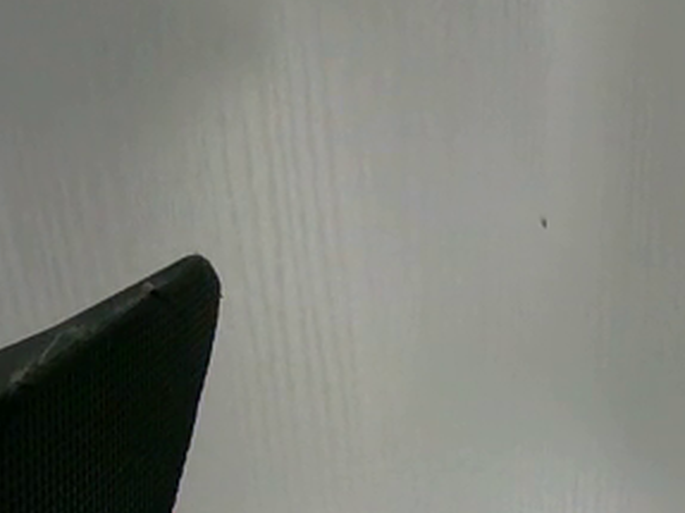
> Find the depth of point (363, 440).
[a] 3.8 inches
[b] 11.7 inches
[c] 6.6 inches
[b]
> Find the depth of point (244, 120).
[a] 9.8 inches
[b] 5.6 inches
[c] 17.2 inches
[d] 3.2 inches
[a]
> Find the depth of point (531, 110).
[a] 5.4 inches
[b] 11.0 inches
[b]
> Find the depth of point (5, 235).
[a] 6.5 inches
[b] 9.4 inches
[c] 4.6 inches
[b]
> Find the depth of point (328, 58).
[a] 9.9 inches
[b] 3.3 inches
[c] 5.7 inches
[a]
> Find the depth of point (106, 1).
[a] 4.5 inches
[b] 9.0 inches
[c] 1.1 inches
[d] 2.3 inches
[b]
